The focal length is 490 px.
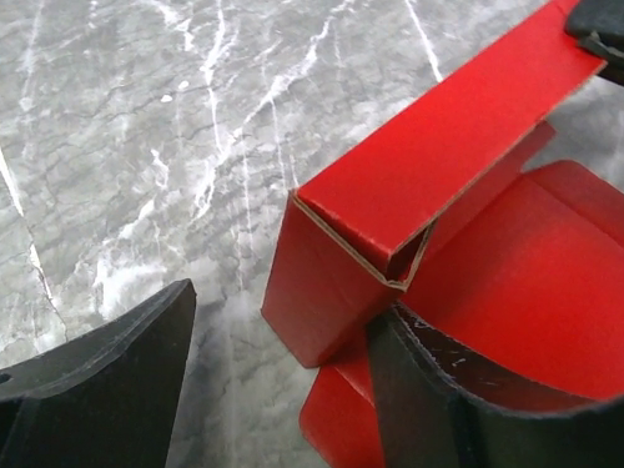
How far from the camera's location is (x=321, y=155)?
200 mm

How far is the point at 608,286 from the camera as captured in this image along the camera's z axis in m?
0.17

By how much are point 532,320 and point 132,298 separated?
0.438ft

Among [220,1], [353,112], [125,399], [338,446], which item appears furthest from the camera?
[220,1]

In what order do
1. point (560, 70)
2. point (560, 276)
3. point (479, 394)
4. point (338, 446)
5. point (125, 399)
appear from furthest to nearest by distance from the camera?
point (560, 276)
point (338, 446)
point (560, 70)
point (125, 399)
point (479, 394)

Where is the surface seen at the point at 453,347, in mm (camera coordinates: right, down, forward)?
(28, 22, 96)

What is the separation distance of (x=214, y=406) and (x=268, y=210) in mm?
73

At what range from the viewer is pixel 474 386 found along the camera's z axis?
75 millimetres

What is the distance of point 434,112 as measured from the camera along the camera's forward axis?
0.11m

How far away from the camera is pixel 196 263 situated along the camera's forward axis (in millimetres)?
171

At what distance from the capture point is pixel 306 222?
9.9cm

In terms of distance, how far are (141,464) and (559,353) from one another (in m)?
0.13

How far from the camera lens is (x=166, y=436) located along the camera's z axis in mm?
121

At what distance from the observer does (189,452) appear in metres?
0.14

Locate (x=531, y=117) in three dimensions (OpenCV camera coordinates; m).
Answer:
(0.047, -0.025, 0.106)

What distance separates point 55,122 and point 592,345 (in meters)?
0.21

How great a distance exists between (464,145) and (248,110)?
0.13m

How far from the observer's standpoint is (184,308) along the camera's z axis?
0.454ft

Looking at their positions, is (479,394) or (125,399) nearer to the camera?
(479,394)

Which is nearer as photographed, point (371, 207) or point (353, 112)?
point (371, 207)

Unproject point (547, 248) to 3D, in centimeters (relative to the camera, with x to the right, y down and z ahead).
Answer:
(8.4, 0.5, 17.7)

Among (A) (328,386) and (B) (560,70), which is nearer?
(B) (560,70)

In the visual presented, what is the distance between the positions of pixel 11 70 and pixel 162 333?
0.16 m
